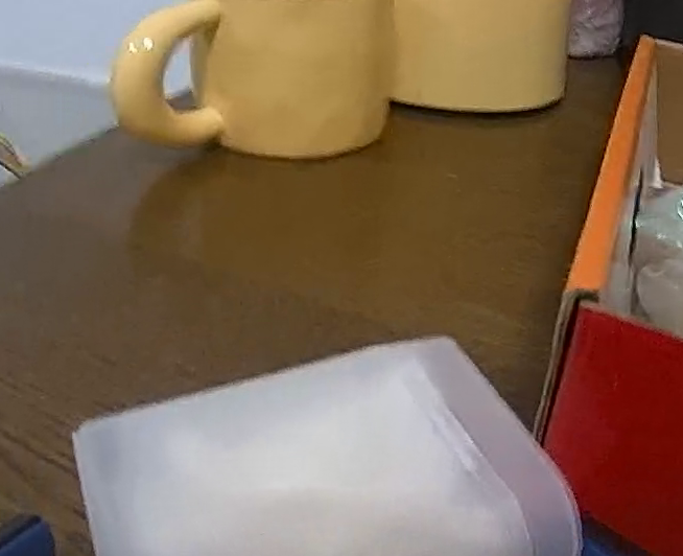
How far away from the viewer does pixel 268,45 sit? (in centimetres)
about 31.5 cm
Is pixel 125,80 or is pixel 276,493 the farther one from the camera?
pixel 125,80
How far apart are pixel 125,80 and pixel 177,433 in real space, point to point? (in centimetres)
about 20.8 cm
Give the depth of pixel 517,86 relative to the camera. (in centimetres)
about 39.8 cm
How far is pixel 268,45 located from pixel 612,274? (in centimetres)
about 21.0 cm
Compute the norm of the vector from pixel 472,222 to pixel 517,86. (in centimetres)
about 13.1 cm
Of pixel 177,433 and pixel 472,222, which lies nearer to the camera?
pixel 177,433
